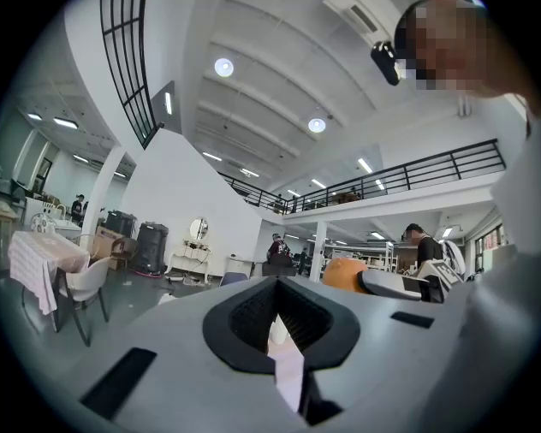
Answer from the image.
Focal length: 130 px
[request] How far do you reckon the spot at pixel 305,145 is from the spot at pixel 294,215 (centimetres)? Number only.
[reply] 353.1
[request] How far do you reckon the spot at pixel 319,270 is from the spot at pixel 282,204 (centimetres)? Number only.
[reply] 372.9
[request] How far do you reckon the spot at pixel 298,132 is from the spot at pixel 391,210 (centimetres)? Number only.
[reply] 482.9
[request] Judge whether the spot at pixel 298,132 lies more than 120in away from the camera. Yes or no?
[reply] yes
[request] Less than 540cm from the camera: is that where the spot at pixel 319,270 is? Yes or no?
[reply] yes
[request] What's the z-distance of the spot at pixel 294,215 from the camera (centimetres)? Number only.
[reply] 536.9
